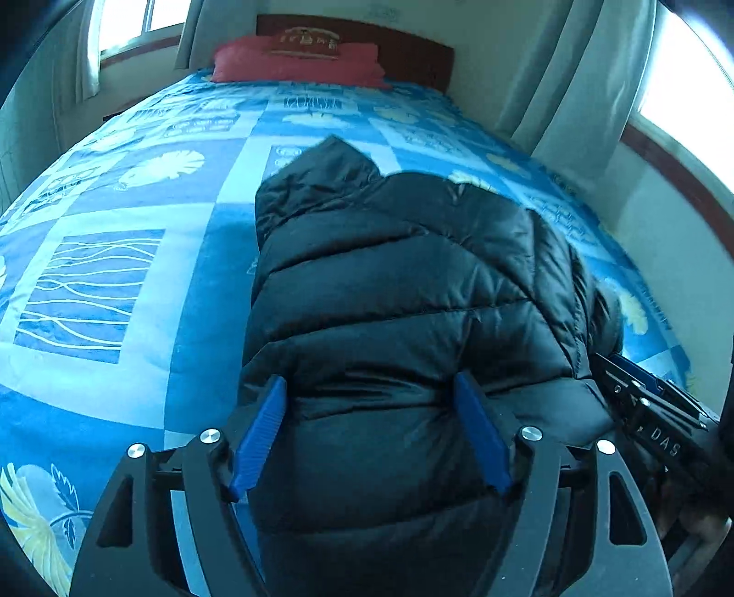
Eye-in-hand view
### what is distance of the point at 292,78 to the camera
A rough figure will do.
Depth: 81 centimetres.

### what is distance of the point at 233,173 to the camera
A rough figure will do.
Depth: 29 centimetres.

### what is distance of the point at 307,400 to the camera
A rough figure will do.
Depth: 11 centimetres.

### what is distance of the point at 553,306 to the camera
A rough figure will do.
Depth: 12 centimetres.

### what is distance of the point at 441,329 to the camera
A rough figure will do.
Depth: 12 centimetres.

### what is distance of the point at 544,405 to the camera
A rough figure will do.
Depth: 10 centimetres.

